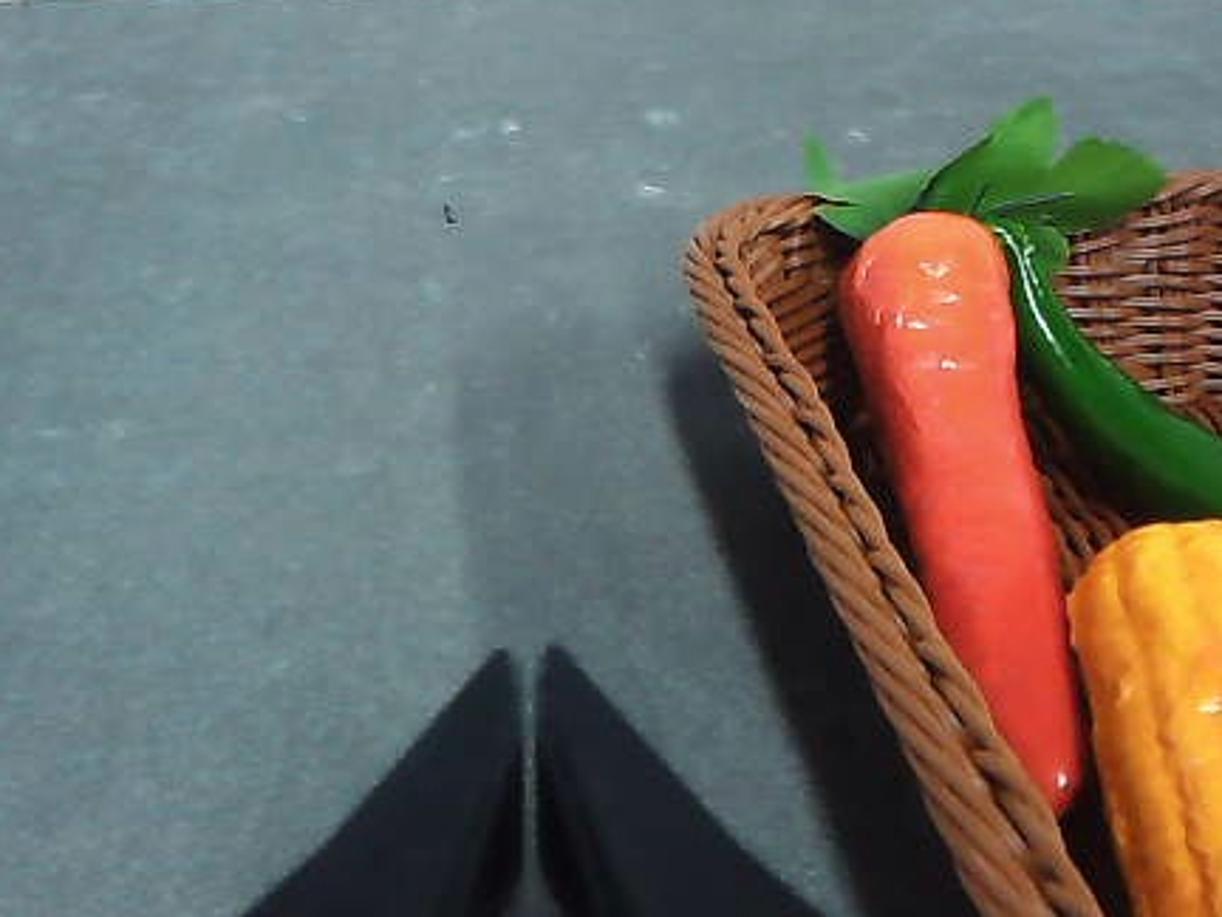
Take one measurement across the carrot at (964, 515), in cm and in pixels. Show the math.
True span: about 2.9 cm
Edge pixels: (907, 526), (1046, 500)
Span in pixels = sqrt((1046 - 907)^2 + (526 - 500)^2) = 141 px
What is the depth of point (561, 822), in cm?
9.7
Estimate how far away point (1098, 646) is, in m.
0.227
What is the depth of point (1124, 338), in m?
0.352
